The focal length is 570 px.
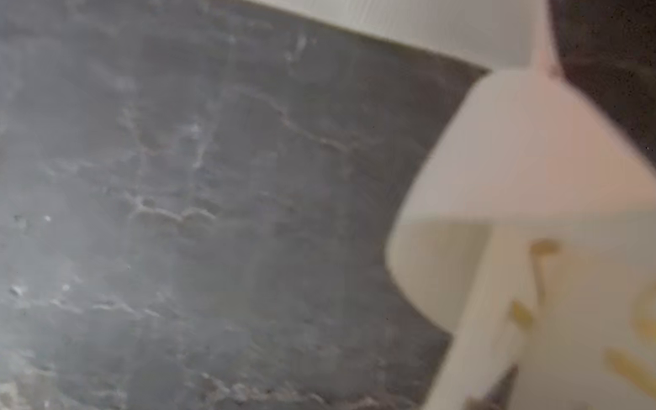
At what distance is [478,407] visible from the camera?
0.11 meters

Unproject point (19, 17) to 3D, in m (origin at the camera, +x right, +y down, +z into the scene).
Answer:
(-0.049, -0.028, 0.085)

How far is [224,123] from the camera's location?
0.10m

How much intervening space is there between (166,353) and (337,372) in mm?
30

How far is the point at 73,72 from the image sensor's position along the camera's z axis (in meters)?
0.09

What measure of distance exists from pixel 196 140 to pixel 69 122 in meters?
0.02

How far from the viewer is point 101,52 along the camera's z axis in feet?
0.29

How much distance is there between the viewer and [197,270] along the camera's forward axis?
9.3 cm

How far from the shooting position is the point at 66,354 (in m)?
0.09

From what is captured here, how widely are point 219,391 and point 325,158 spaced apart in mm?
41

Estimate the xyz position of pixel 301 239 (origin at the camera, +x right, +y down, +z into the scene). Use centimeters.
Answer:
(-0.5, 0.6, 9.9)

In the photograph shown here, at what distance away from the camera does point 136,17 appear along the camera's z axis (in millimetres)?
91

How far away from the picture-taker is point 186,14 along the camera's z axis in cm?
9.4

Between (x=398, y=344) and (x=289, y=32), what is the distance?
5.3 centimetres

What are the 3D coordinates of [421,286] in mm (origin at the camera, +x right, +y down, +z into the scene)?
(15, 14, 105)

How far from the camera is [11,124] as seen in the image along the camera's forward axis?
0.08 meters
